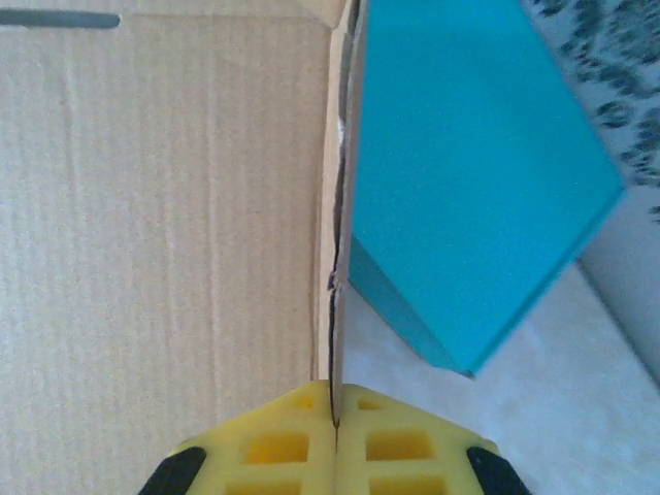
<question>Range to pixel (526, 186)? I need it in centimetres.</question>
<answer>17.8 cm</answer>
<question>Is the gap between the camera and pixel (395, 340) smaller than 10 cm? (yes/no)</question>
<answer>no</answer>
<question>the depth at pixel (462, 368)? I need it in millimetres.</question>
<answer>167 mm</answer>
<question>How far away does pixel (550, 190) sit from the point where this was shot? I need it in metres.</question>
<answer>0.183 m</answer>
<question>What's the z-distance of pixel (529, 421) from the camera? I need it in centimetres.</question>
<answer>22.2 cm</answer>
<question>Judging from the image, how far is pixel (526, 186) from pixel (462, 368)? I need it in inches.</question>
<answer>3.3 in</answer>
